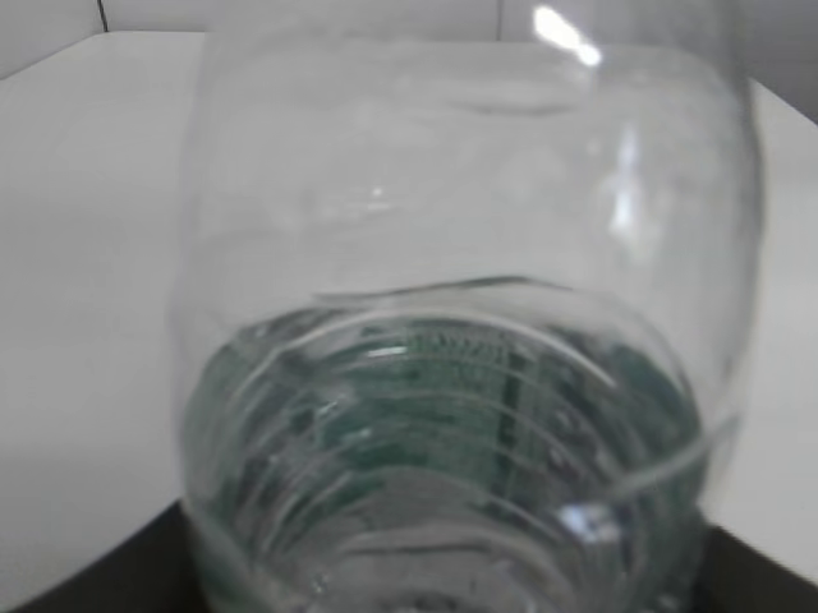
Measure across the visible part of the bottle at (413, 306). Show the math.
Actual size ≈ 23.8 cm
Opposite edges: (173, 306), (753, 306)
Size in the image = 753 - 173 = 580 px
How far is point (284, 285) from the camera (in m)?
0.27
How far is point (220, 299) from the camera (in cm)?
26.0
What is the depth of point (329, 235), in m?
0.30
